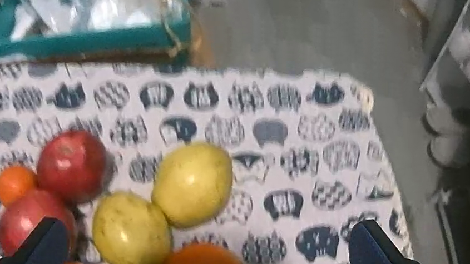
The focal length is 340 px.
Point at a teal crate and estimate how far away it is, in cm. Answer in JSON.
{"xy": [142, 37], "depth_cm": 51.7}
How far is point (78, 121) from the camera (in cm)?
37.1
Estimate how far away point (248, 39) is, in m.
1.095
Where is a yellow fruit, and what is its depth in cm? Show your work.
Location: (194, 180)
Endpoints: (182, 227), (203, 143)
Apparent size = √((203 − 182)² + (227 − 143)²) = 87 px
True size ≈ 7.6 cm
Depth = focal length × true size ÷ apparent size = 340 × 7.6 ÷ 87 = 29.7 cm
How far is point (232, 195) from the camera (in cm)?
33.6
